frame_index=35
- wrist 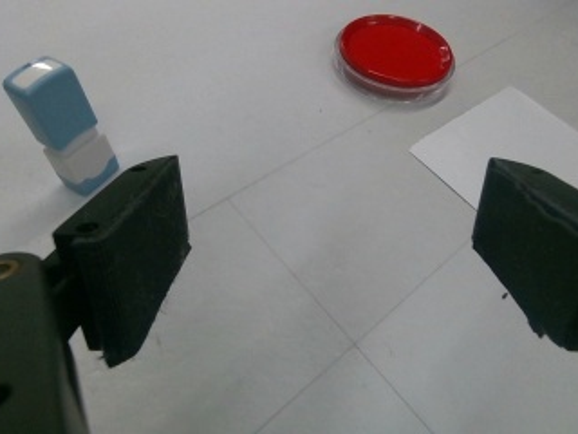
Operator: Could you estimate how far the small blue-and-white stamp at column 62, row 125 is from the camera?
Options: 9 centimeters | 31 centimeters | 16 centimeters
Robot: 16 centimeters
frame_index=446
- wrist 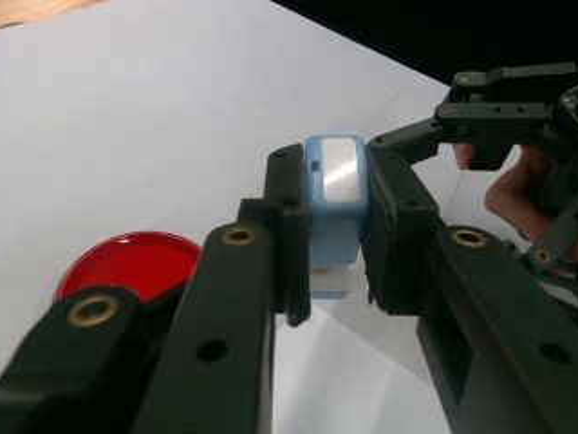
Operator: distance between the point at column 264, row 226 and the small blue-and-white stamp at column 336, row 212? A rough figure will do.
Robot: 2 centimeters
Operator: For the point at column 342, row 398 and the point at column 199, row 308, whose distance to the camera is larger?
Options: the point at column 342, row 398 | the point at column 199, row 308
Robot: the point at column 342, row 398
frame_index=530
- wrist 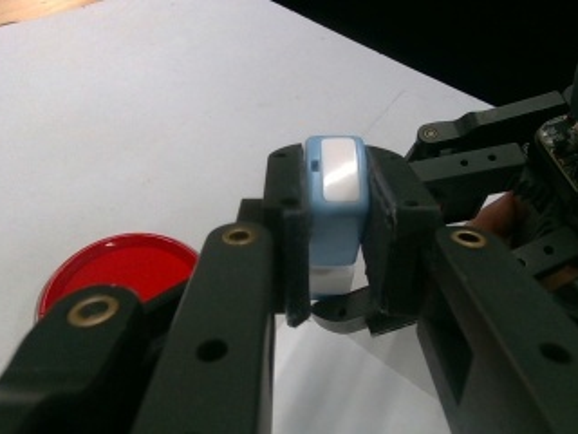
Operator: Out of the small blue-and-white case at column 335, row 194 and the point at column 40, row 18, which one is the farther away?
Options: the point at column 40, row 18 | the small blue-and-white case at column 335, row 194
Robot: the point at column 40, row 18
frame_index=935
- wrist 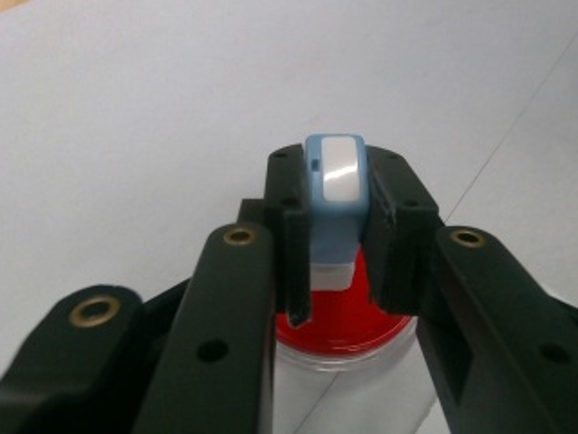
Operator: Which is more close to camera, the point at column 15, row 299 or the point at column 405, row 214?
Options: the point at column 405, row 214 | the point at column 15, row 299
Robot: the point at column 405, row 214
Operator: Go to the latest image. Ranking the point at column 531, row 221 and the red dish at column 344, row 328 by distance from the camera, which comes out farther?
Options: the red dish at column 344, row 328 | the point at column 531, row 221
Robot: the point at column 531, row 221
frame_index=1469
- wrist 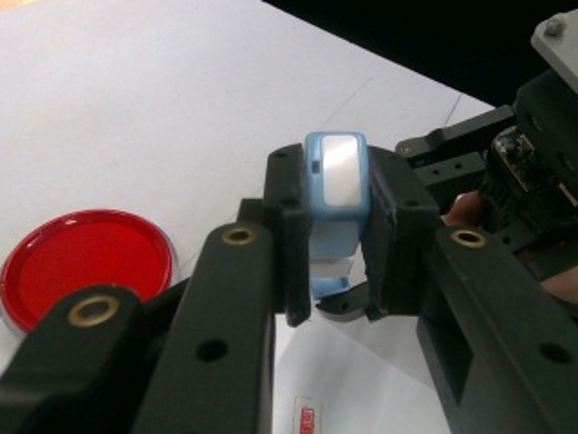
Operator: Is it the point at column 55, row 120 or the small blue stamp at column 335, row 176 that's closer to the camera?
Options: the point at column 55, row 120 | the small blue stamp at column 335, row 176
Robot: the small blue stamp at column 335, row 176
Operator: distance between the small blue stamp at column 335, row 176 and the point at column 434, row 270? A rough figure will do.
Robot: 4 centimeters
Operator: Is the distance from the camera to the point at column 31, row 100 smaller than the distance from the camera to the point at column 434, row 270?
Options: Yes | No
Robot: No
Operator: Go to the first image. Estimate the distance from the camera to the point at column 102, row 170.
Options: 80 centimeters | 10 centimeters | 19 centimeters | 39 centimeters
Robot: 19 centimeters
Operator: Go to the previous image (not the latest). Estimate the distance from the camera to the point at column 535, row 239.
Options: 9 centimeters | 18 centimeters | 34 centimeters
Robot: 18 centimeters
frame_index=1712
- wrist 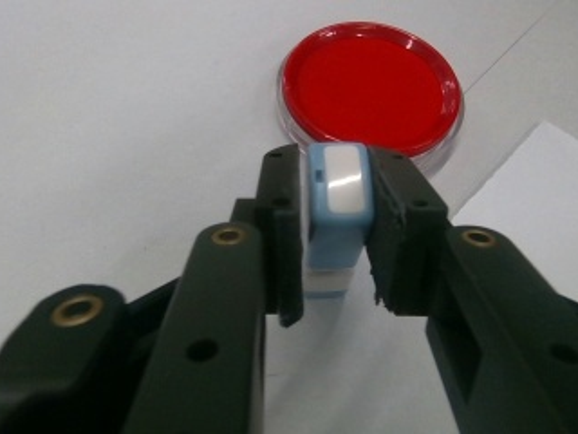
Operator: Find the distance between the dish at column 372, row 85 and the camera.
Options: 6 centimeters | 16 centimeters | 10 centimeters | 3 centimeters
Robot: 16 centimeters
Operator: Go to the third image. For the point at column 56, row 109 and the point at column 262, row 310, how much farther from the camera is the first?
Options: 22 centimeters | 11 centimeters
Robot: 22 centimeters
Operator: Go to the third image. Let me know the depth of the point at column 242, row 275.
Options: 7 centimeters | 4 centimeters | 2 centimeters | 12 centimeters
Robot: 7 centimeters
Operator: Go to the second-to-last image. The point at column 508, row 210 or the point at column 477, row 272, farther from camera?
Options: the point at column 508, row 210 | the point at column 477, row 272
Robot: the point at column 508, row 210
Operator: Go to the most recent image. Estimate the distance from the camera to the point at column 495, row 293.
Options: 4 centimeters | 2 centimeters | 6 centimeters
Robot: 6 centimeters
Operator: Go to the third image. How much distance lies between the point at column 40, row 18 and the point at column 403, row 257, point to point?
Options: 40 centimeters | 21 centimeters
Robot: 40 centimeters
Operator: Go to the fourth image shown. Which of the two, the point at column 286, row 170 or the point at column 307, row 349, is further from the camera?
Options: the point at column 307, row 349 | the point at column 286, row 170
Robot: the point at column 307, row 349
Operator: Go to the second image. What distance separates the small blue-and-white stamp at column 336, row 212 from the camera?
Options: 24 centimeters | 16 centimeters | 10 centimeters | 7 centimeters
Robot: 10 centimeters
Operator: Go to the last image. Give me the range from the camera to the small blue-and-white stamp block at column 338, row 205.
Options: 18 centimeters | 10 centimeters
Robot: 10 centimeters
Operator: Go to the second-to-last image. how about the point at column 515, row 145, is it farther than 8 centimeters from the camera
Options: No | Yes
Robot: Yes
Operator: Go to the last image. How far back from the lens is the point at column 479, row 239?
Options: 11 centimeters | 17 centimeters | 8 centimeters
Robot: 8 centimeters
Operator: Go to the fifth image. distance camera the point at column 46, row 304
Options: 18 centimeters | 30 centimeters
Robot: 18 centimeters
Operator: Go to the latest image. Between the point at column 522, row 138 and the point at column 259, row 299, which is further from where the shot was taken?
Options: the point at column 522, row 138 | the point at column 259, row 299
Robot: the point at column 522, row 138
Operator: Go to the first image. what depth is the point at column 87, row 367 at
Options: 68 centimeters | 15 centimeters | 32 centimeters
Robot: 15 centimeters
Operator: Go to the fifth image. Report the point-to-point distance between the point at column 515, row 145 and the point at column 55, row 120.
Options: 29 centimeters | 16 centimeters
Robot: 29 centimeters
